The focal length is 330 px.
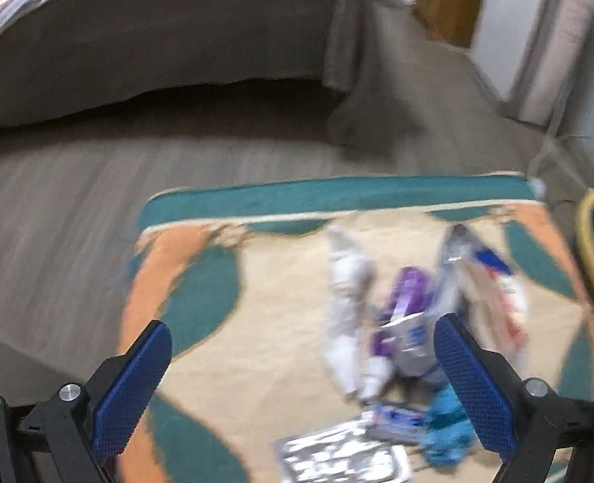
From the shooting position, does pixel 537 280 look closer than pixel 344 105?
Yes

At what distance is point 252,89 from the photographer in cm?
92.4

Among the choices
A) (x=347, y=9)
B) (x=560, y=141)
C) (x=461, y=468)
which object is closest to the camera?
(x=461, y=468)

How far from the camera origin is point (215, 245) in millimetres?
325

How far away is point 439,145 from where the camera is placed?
78.4cm

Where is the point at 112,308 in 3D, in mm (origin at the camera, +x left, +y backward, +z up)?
(342, -530, -127)

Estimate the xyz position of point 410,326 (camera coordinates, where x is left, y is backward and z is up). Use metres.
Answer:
(-0.085, -0.228, -0.064)

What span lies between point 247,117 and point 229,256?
63.2 centimetres

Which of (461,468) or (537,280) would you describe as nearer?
(461,468)

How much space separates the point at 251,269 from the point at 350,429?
0.173m

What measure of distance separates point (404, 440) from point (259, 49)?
74.4cm

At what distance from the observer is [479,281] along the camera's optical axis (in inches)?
9.03

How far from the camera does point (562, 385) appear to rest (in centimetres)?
22.1

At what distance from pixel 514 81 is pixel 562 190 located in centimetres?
38.4

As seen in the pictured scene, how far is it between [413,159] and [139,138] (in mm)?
734

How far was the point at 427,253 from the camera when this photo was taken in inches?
12.72

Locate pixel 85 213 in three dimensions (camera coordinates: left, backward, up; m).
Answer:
(0.504, -0.657, 0.062)

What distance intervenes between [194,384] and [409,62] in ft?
4.175

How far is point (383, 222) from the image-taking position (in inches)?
13.43

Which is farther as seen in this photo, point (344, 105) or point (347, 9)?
point (344, 105)

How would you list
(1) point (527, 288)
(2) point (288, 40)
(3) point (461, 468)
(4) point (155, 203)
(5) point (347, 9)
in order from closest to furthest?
(3) point (461, 468), (1) point (527, 288), (4) point (155, 203), (5) point (347, 9), (2) point (288, 40)

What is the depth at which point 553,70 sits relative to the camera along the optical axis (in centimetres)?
70.0

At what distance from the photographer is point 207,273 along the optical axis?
12.23 inches
